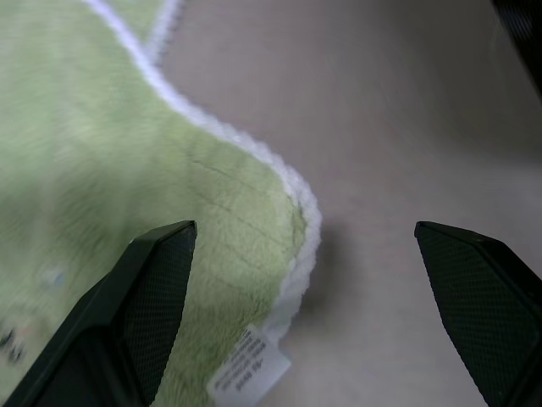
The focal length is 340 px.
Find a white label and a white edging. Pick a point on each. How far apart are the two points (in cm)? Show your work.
White label: pixel (255, 365), depth: about 12.8 cm
White edging: pixel (294, 284), depth: about 13.7 cm
Difference across the image: about 3.3 cm
Depth difference = 13.7 - 12.8 = 0.9 cm
Total distance = sqrt(difference across the image^2 + depth difference^2) = sqrt(3.3^2 + 0.9^2) = 3.4 cm
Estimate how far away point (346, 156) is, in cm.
15.9
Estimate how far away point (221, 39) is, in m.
0.184
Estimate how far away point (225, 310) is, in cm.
13.3
